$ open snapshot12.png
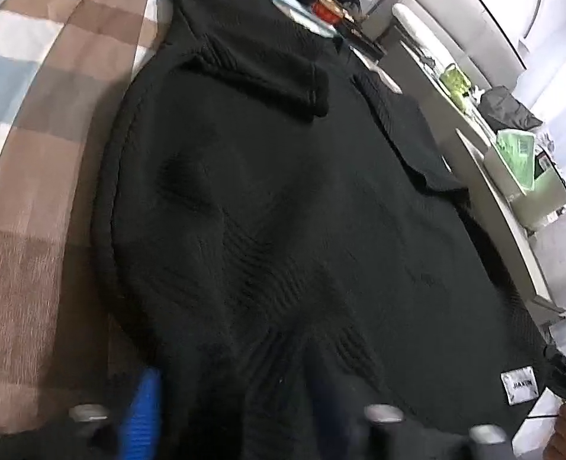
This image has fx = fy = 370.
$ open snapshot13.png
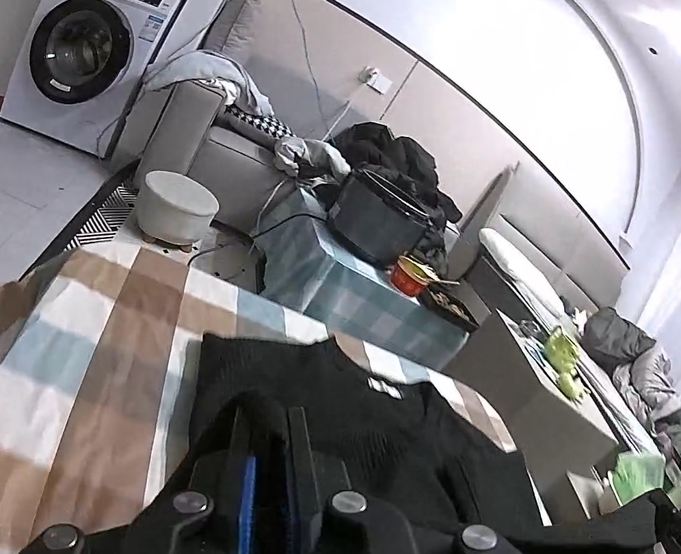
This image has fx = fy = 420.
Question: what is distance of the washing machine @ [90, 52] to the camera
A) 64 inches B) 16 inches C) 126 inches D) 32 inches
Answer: A)

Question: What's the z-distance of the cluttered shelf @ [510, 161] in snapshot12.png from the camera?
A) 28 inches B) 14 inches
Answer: A)

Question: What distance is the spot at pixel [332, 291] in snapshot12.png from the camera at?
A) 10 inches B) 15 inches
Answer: A)

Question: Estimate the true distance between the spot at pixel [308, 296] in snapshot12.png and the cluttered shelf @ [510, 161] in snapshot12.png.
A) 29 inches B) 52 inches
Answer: A)

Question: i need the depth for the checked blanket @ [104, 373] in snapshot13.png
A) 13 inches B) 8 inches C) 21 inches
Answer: A)

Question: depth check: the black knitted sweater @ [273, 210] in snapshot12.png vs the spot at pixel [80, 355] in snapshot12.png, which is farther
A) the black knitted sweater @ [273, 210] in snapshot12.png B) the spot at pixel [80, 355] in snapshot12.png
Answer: A)

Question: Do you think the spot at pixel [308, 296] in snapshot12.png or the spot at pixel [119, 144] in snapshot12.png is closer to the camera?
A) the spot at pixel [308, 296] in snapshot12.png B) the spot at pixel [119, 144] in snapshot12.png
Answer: B)

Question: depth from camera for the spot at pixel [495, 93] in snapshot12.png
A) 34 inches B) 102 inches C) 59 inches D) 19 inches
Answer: B)

